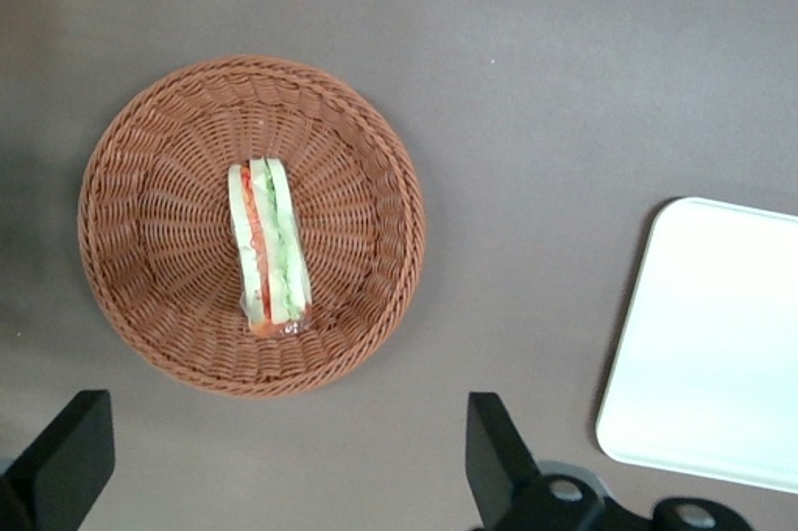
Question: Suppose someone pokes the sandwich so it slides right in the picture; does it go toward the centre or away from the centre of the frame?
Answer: toward the centre

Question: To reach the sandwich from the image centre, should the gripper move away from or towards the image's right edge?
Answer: away from

